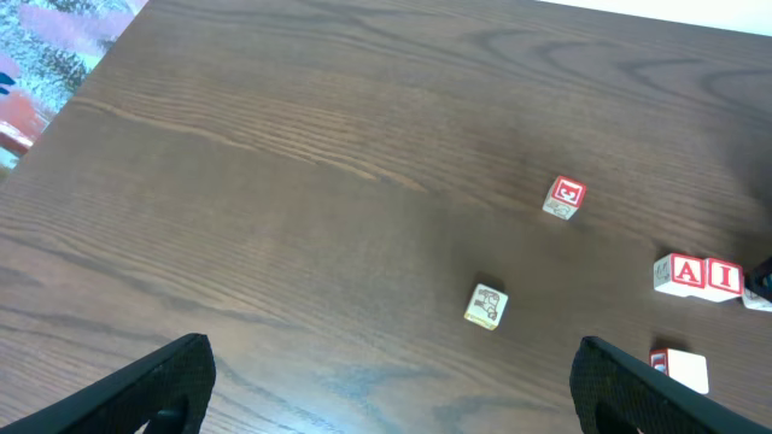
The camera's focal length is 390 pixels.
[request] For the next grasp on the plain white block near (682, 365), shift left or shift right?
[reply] right
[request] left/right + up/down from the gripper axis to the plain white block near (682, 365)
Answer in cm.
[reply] 25.2 cm right, 18.9 cm down
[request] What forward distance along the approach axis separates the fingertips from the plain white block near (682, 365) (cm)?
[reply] ~17.2 cm
